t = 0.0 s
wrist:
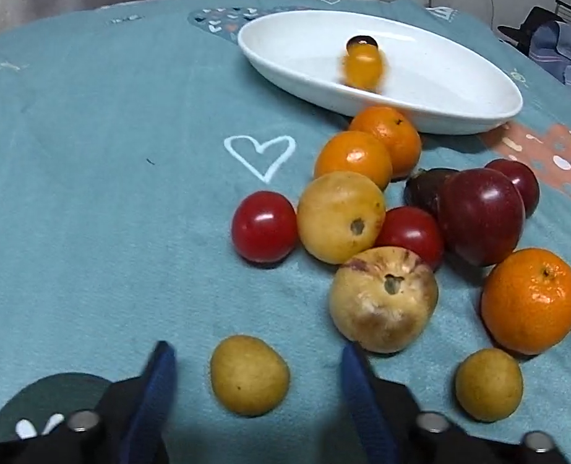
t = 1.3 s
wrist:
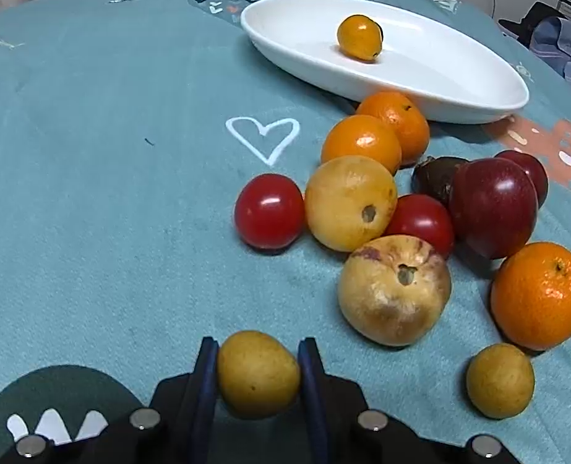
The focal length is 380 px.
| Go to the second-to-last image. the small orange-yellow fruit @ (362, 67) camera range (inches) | 11 |
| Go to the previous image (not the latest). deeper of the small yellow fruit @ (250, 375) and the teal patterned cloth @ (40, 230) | teal patterned cloth |
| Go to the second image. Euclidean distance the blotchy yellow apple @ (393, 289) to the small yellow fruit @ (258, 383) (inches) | 2 |
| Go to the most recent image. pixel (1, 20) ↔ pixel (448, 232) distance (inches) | 24 |
